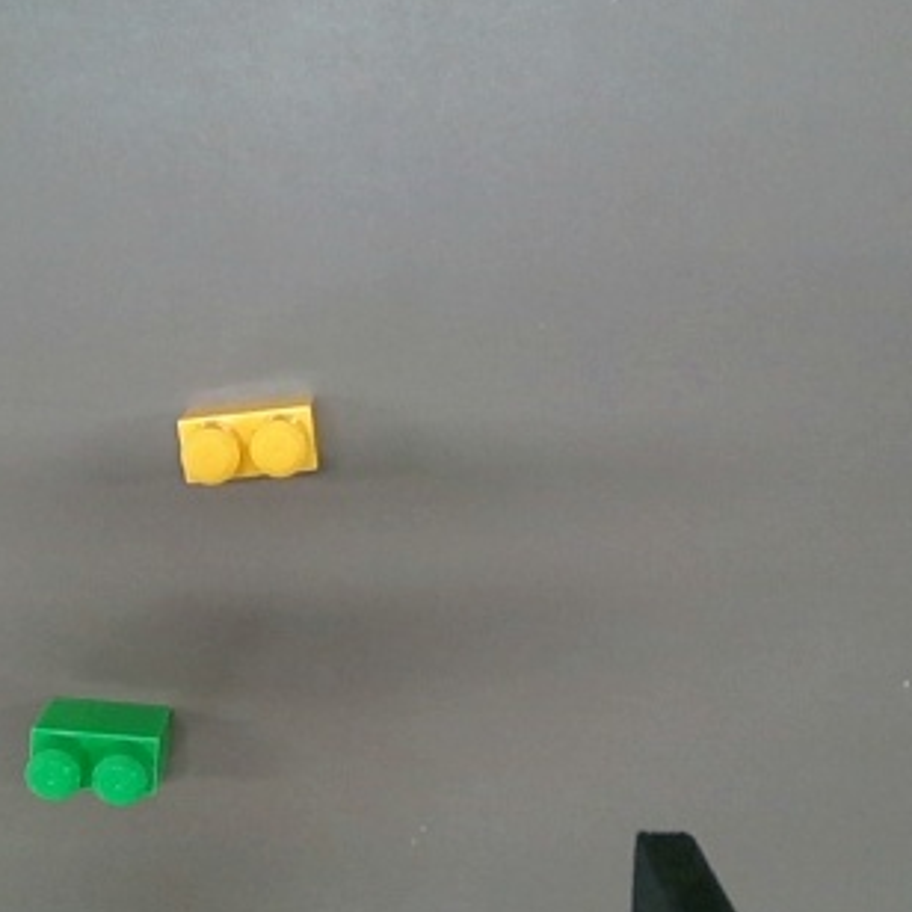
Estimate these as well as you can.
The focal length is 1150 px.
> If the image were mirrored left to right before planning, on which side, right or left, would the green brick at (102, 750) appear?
Right
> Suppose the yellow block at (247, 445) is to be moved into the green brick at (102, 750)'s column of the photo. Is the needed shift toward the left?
Yes
